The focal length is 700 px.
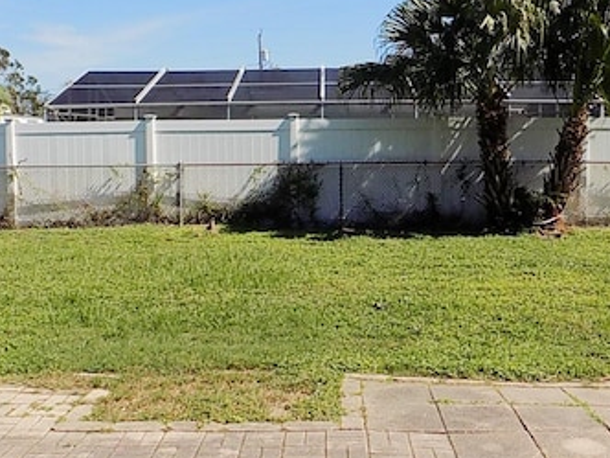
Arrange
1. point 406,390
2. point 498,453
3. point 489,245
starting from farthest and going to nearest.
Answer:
point 489,245 → point 406,390 → point 498,453

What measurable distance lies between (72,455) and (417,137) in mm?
10320

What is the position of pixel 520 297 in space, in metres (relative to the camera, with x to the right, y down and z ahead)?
(2.29, 0.71, 7.52)

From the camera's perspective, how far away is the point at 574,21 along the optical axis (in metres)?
11.0

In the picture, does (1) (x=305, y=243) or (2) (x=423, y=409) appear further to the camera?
(1) (x=305, y=243)

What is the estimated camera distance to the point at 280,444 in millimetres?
3985

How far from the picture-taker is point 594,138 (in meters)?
12.9

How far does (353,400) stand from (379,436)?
61 centimetres

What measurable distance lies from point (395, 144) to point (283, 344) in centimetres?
795

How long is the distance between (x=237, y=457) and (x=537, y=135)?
1077cm

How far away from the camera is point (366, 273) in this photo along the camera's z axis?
8862 millimetres

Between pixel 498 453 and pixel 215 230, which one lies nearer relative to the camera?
pixel 498 453

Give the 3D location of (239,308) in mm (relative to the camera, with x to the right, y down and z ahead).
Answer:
(-652, 783, 7114)

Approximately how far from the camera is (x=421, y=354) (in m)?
5.63

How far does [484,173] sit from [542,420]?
858 centimetres

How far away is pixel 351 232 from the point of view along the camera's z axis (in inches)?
488

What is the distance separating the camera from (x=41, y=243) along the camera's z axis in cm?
1130

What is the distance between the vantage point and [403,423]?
427 centimetres

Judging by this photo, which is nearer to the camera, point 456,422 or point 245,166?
point 456,422

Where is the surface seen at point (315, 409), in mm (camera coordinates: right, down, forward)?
(64, 1120, 4477)

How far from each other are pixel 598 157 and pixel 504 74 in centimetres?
317

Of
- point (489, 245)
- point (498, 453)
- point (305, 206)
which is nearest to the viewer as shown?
point (498, 453)

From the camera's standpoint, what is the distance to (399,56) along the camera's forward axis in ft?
38.8
